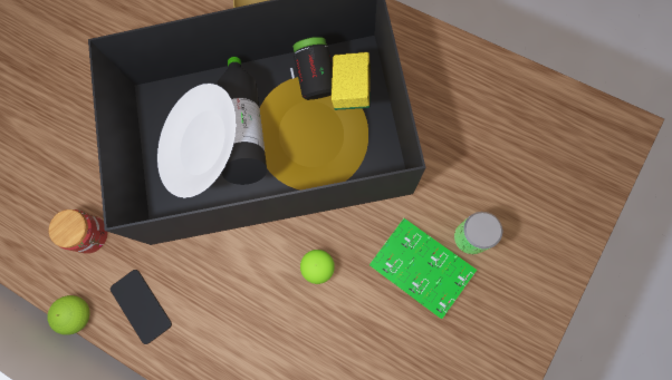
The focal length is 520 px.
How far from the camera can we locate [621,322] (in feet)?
5.943

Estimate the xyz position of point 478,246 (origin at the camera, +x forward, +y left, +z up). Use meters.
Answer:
(1.019, -0.274, -0.110)

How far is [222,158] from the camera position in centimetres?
97.8

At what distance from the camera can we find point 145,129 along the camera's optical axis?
1215mm

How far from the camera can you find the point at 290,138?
114.8 centimetres

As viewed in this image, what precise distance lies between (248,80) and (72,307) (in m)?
0.604

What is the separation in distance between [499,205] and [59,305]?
0.958m

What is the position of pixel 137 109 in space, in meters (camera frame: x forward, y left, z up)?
(1.227, 0.477, 0.194)

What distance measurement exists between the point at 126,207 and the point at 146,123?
0.849ft

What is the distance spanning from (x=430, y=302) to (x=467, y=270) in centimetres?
10.3

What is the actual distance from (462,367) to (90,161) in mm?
953

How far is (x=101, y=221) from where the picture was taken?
114.8 cm

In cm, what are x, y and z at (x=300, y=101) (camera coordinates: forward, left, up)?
(115.6, 7.9, 19.7)

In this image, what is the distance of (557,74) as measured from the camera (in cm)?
120.7

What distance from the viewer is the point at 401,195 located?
1146mm

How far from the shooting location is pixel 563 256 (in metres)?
1.115

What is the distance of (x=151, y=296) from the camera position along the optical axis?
112.0cm
